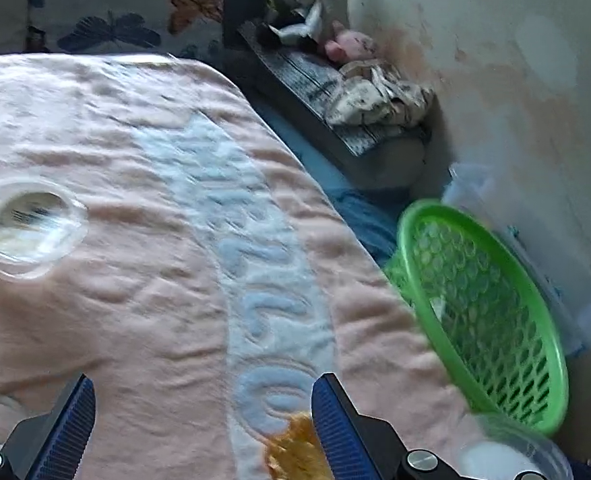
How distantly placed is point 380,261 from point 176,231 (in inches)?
26.48

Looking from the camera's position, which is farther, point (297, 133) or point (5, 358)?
point (297, 133)

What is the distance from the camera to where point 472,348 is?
1.672 ft

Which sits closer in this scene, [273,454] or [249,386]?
[273,454]

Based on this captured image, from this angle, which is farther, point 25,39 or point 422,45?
point 422,45

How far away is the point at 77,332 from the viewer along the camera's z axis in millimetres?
185

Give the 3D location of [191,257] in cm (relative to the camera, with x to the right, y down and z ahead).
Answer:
(-6.6, 1.1, 25.7)

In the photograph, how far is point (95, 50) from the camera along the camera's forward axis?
2.890 ft

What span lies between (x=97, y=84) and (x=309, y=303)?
300 millimetres

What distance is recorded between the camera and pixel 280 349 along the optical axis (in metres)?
0.24

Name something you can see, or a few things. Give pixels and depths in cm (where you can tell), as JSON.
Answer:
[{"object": "clear round plastic cup", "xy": [23, 225]}, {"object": "orange peel", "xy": [298, 464], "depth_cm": 17.5}]

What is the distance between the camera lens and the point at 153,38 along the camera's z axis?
967 mm

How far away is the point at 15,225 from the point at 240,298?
14.2cm

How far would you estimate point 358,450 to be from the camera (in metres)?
0.08

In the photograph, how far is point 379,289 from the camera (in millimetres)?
311

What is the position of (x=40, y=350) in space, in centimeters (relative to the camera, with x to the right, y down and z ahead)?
(-12.1, 5.3, 16.8)

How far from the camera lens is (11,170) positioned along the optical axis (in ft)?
0.78

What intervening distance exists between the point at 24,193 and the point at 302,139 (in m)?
1.00
